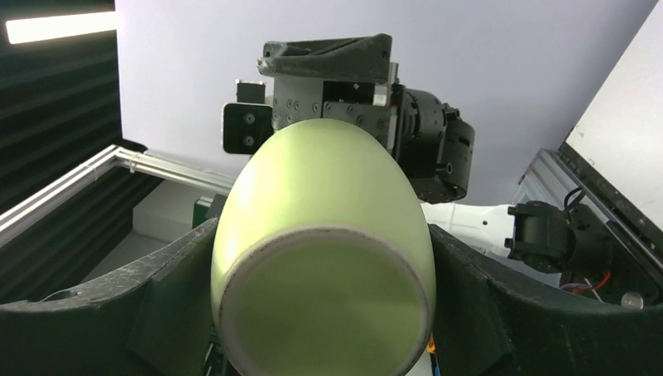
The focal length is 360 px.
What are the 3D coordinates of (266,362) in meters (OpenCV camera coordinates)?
(-0.018, 0.047, 0.098)

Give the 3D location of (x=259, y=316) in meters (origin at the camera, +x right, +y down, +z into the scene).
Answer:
(-0.018, 0.033, 0.092)

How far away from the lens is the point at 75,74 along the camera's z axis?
100.74 inches

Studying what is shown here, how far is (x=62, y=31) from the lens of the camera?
1.989 m

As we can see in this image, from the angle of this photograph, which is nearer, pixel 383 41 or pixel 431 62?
pixel 383 41

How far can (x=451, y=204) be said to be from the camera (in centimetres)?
52.8

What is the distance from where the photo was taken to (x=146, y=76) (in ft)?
2.549

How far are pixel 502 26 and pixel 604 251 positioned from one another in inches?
16.09

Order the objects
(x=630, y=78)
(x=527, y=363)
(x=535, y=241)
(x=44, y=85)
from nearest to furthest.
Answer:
(x=527, y=363), (x=535, y=241), (x=630, y=78), (x=44, y=85)

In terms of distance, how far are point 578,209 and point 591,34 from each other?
1.034ft

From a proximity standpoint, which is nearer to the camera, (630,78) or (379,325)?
(379,325)

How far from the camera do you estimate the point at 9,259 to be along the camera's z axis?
2.552m

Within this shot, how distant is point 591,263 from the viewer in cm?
48.5

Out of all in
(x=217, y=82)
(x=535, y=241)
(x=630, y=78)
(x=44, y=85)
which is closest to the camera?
(x=535, y=241)

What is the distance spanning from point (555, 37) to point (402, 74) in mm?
274

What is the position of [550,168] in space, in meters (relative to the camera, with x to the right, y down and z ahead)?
(0.425, -0.038, 0.693)

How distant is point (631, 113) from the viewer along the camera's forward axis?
540mm

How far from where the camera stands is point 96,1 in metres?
2.552

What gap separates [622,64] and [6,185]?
3065 millimetres

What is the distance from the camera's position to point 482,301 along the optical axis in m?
0.082

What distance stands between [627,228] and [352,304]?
1.885ft

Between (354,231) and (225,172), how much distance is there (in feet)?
2.730
